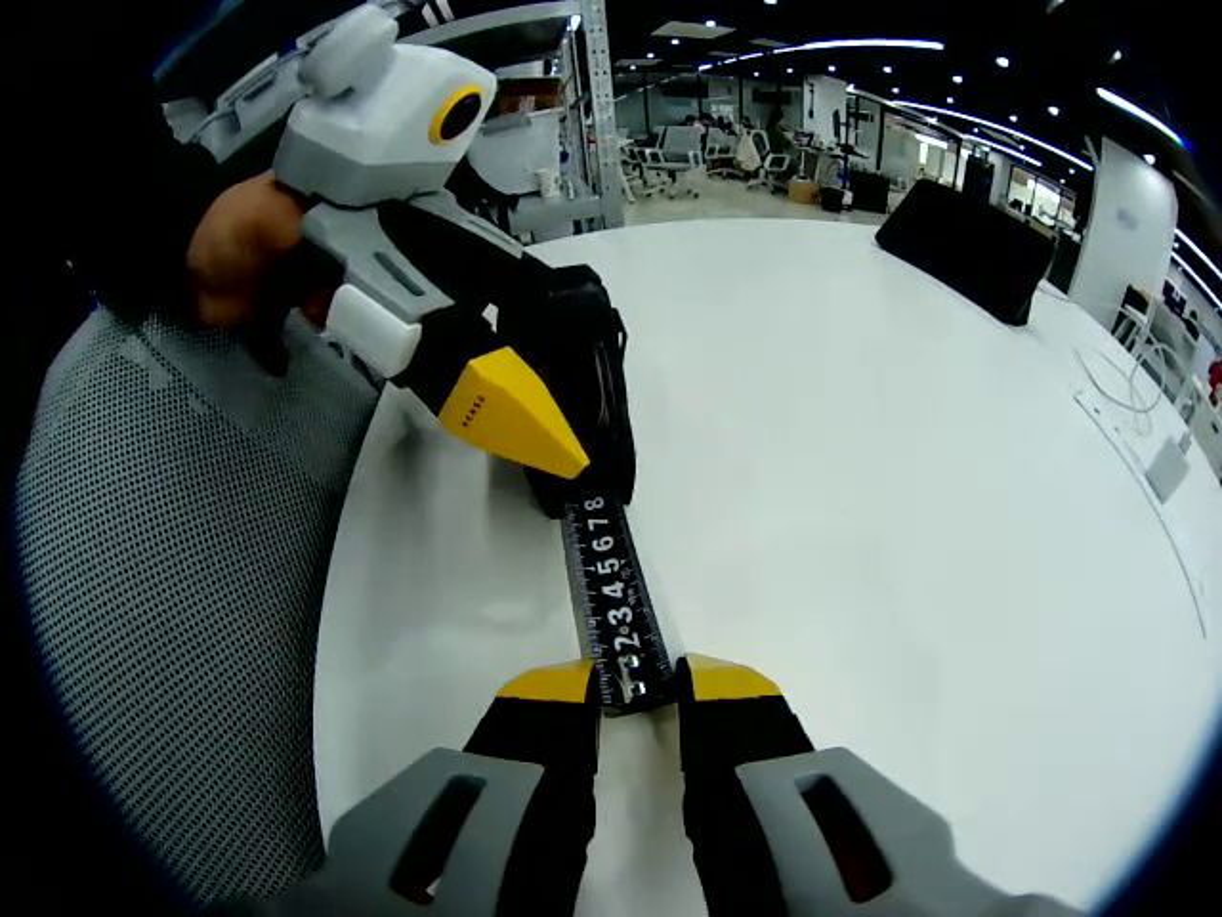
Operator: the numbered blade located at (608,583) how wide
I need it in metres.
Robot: 0.025 metres
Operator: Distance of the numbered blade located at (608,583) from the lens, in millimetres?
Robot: 134 millimetres
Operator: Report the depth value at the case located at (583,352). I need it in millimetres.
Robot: 135 millimetres
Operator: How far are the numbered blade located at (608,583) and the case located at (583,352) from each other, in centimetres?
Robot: 8.0 centimetres
